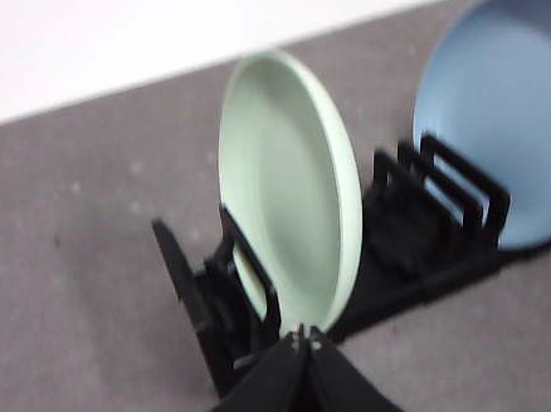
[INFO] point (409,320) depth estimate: 42.6 cm.
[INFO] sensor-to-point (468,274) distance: 42.7 cm.
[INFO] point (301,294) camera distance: 40.5 cm.
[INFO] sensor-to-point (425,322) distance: 42.2 cm.
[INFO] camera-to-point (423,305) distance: 43.4 cm.
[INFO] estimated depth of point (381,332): 42.1 cm.
